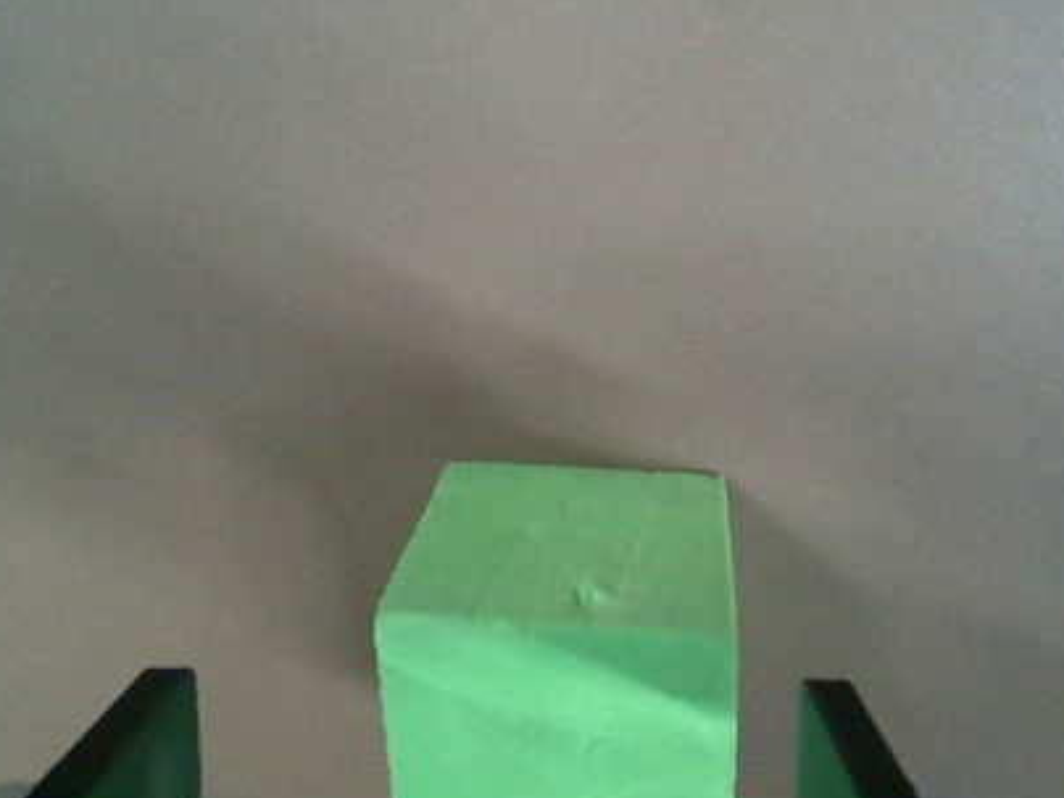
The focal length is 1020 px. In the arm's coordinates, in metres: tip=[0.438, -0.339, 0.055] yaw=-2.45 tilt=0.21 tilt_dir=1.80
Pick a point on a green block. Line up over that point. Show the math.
Green block: pixel (562, 701)
Going straight down, the gripper lands at: (503, 712)
Offset right in the image ≈ 0.010 m
Offset up in the image ≈ 0.002 m
Image right, in the arm's axes = (cos(yaw), sin(yaw)) = (cos(-2.45), sin(-2.45)) = (-0.770, -0.638)
Image up, in the arm's axes = (-sin(yaw), cos(yaw)) = (0.638, -0.770)
Move = offset right * image right + offset up * image up = 0.010 * (-0.770, -0.638) + 0.002 * (0.638, -0.770) = (-0.006, -0.008) m
Target = tip + move = (0.438, -0.339) + (-0.006, -0.008) = (0.432, -0.347) m
Distance to move = sqrt((-0.006)^2 + (-0.008)^2) = 0.010 m
Lined up before the move (within 0.02 m)? 0.010 < 0.02, so yes
